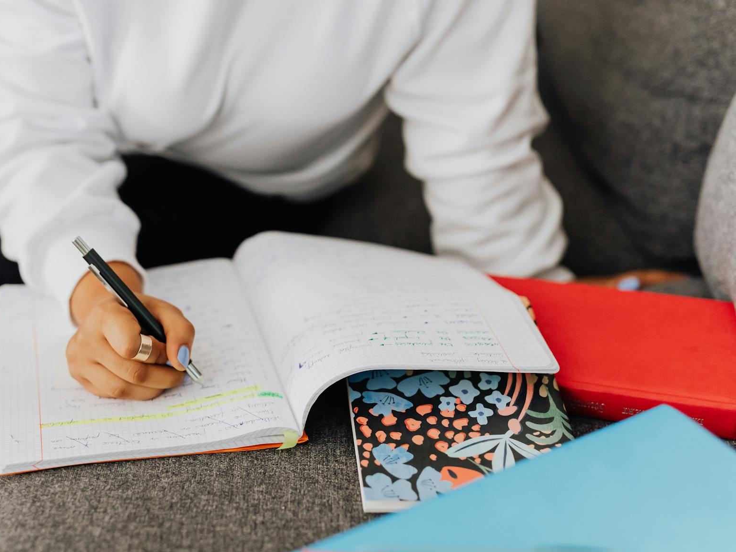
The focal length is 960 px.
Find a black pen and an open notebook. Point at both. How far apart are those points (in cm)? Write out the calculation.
Black pen: at (128, 299), depth ≈ 52.6 cm
Open notebook: at (252, 350), depth ≈ 56.2 cm
Difference in the image plane ≈ 7.4 cm
Depth difference = 56.2 − 52.6 = 3.6 cm
Total distance = √(difference in the image plane² + depth difference²) = √(7.4² + 3.6²) = 8.2 cm
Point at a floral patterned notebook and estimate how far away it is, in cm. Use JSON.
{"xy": [446, 430], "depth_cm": 50.4}
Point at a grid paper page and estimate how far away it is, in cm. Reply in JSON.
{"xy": [380, 314], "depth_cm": 53.8}
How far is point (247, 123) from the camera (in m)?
0.686
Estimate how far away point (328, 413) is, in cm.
54.0
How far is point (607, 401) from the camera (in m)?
0.530
